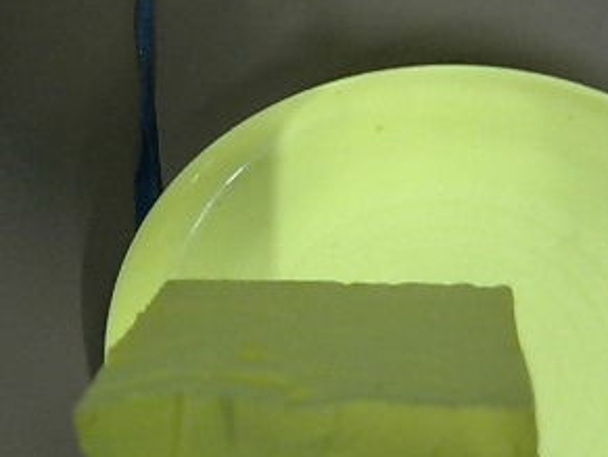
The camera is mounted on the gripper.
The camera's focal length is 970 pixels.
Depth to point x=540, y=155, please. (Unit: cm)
25.6
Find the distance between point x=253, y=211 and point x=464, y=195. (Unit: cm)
5.8
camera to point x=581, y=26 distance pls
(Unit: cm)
24.5
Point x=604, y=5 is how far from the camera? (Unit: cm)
24.2
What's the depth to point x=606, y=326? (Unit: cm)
27.2
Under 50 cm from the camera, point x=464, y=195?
yes
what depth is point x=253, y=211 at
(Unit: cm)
27.2
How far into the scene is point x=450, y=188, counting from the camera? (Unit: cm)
26.3
